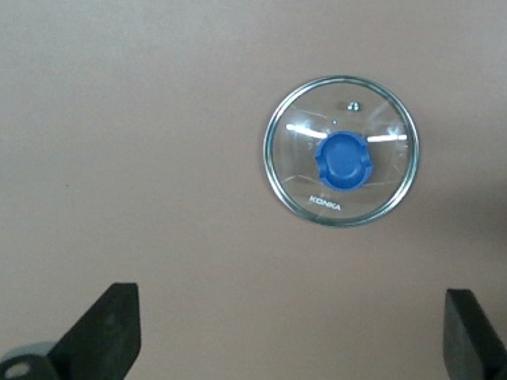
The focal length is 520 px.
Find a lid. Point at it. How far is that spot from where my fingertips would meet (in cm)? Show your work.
Where the fingertips would meet: at (292, 318), depth ≈ 16.4 cm
Lid: at (340, 139), depth ≈ 52.8 cm
Ahead = object depth − fingertip depth = 52.8 − 16.4 = 36.4 cm
Right of the fingertips ≈ 2.6 cm
Down from the fingertips ≈ -4.4 cm
Total distance = √(ahead² + right² + down²) = √(36.4² + 2.6² + (-4.4)²) = 36.8 cm
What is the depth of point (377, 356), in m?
0.618
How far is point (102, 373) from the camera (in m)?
0.126
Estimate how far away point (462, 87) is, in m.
0.585
